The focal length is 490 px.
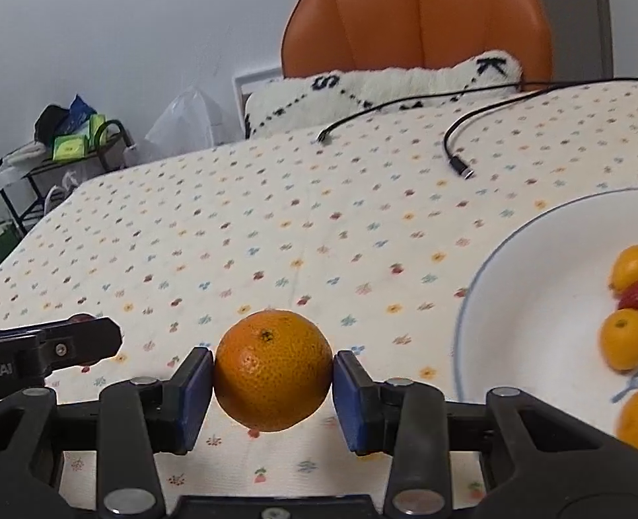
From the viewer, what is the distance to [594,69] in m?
1.497

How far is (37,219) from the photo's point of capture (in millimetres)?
1929

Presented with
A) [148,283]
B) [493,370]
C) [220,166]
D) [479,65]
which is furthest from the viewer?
[479,65]

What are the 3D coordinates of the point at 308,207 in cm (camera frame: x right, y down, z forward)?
(-0.8, -3.8, 36.7)

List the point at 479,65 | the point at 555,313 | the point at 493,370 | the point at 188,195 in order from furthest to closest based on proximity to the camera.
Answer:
1. the point at 479,65
2. the point at 188,195
3. the point at 555,313
4. the point at 493,370

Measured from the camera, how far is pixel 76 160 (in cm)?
168.7

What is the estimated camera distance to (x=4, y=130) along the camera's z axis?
1.882 metres

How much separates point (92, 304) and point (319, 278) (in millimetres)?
171

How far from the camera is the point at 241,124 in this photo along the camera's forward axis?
1.707 meters

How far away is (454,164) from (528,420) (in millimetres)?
298

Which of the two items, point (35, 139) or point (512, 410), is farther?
point (35, 139)

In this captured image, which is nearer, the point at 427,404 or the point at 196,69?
the point at 427,404

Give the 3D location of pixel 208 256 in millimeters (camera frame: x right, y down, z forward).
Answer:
(-79, -2, 347)

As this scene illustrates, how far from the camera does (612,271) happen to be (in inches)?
8.32

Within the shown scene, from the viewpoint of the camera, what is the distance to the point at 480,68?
0.666 metres

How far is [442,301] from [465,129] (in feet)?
0.718

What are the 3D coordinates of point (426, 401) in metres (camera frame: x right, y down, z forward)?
(0.021, 0.028, 0.092)

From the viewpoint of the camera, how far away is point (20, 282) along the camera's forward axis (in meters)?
0.389

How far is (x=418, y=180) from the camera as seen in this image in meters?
0.361

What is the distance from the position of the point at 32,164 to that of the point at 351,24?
1.545 metres

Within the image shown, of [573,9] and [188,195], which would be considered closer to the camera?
[188,195]

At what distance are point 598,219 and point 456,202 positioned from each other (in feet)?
0.375

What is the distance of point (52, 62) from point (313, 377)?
6.757ft
